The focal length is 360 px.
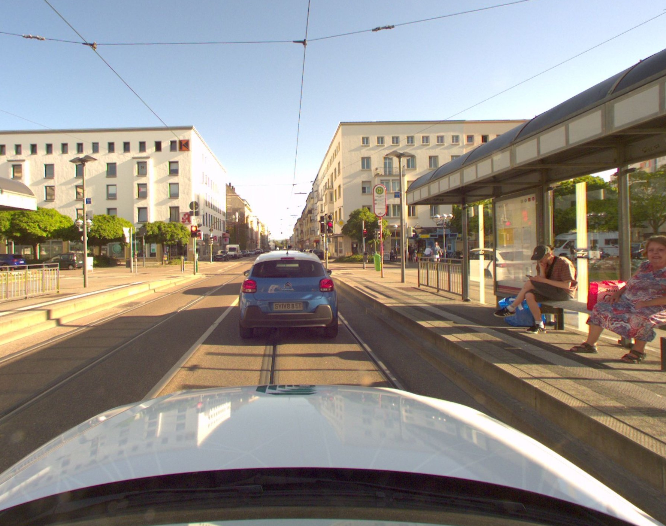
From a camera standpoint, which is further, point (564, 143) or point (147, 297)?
point (147, 297)

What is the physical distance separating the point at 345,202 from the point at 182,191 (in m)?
21.8

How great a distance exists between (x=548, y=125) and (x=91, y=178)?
53.4 metres

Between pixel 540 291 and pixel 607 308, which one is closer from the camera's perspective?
pixel 607 308

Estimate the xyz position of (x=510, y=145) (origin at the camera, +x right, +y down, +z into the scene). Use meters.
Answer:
(2.15, -1.45, 4.81)

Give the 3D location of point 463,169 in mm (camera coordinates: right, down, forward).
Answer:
(2000, -1469, 6001)

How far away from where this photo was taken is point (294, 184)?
22.5 metres

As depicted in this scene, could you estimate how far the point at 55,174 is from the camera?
141ft

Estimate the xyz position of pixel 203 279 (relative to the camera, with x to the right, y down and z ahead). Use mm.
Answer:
(-6985, 860, 18641)

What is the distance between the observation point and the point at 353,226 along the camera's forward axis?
39178 mm

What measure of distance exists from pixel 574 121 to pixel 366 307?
5.66 m

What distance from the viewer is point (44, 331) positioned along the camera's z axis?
6.39 metres

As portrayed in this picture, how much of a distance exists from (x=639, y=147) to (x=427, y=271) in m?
6.60

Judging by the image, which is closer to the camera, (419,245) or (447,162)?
(447,162)

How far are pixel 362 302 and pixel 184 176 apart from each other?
142 feet

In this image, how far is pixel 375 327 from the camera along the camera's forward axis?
7142 mm

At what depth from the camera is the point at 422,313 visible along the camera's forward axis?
22.2 feet

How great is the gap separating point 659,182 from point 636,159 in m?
73.0

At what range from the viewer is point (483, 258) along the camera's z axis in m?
8.26

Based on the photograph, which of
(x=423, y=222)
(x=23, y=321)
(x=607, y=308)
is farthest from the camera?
(x=423, y=222)

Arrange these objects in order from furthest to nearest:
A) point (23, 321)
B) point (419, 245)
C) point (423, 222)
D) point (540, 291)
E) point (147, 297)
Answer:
1. point (423, 222)
2. point (419, 245)
3. point (147, 297)
4. point (23, 321)
5. point (540, 291)

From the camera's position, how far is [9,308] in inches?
280

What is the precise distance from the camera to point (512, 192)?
283 inches
